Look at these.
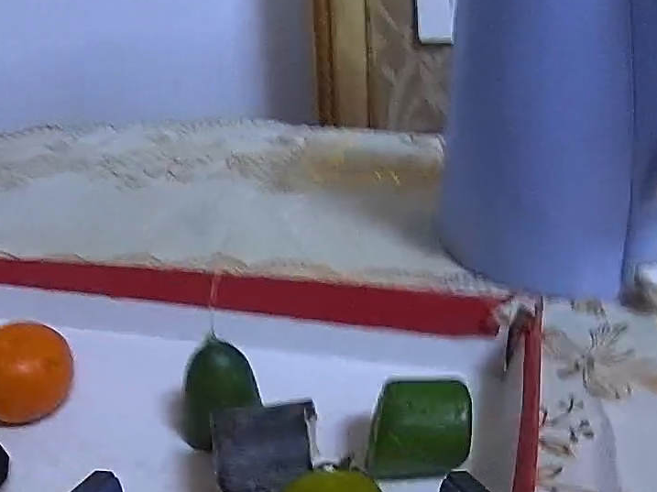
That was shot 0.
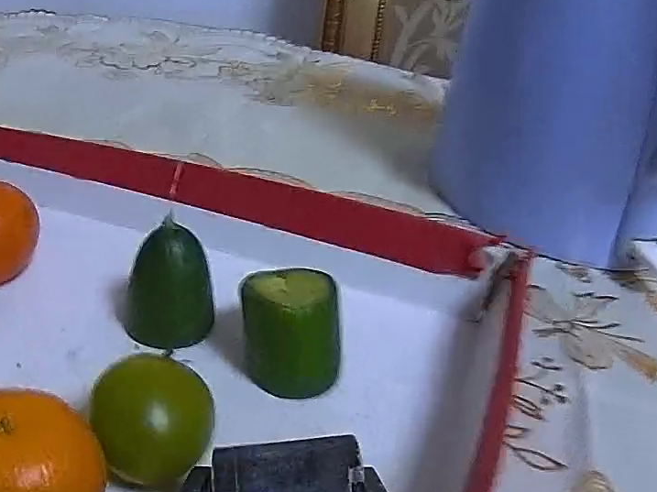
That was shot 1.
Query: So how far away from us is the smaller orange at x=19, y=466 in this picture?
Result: The camera is 14.3 cm from the smaller orange at x=19, y=466.
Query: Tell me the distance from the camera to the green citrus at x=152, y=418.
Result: 16.7 cm.
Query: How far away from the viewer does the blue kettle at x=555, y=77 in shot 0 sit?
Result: The camera is 29.0 cm from the blue kettle at x=555, y=77 in shot 0.
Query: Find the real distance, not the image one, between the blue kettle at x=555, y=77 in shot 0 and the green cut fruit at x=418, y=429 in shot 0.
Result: It comes to 18.7 cm.
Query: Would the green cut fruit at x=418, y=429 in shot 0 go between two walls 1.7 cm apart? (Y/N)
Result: N.
